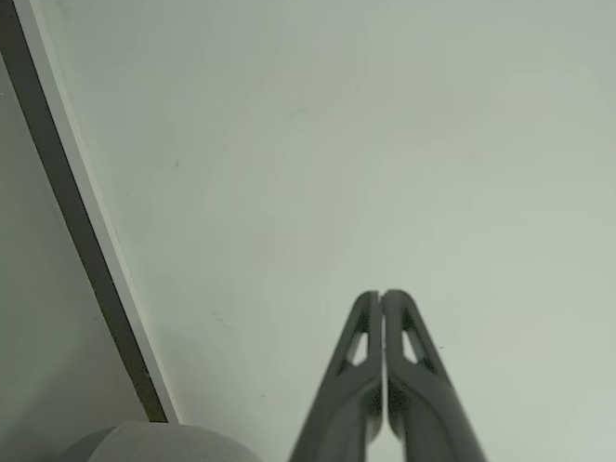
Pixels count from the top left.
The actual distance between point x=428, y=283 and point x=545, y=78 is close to 34 cm.
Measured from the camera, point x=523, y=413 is 82 cm away.
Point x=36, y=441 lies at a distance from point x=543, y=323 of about 82 cm.
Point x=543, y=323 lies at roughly 72 cm from the camera.
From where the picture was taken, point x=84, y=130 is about 70 cm away.
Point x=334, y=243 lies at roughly 71 cm from the camera.
